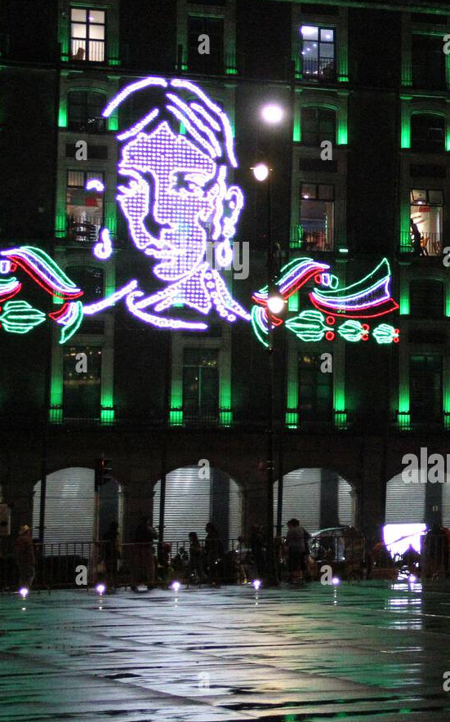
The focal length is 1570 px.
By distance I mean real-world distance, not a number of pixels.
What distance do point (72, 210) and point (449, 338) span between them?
14.9 metres

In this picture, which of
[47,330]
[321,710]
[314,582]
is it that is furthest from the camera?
[47,330]

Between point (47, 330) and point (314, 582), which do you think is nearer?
point (314, 582)

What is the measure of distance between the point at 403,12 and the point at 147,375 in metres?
17.2

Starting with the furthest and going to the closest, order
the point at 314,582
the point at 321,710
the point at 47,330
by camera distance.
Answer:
the point at 47,330, the point at 314,582, the point at 321,710

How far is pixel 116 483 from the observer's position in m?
56.4

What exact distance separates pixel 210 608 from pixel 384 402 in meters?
30.6

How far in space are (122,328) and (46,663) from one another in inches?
1462

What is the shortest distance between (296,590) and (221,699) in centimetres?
1857

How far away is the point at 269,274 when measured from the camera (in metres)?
35.9

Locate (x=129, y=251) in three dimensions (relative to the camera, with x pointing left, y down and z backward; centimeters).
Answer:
(333, -380, -5457)

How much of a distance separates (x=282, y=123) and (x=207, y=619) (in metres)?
35.0

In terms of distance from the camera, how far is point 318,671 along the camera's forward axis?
16491 mm

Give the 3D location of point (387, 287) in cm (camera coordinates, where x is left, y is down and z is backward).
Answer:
(-592, -266, -5718)

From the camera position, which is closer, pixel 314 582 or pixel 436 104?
pixel 314 582

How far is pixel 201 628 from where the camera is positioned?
22346 millimetres

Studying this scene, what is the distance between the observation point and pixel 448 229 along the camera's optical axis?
58.8 meters

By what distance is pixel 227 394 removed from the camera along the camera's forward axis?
5538 cm

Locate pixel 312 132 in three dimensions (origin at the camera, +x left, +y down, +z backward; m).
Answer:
(-3.23, -8.42, -57.68)

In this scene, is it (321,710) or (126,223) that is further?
(126,223)

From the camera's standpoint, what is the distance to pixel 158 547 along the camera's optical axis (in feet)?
132

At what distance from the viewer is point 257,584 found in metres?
34.9

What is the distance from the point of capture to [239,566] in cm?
3803
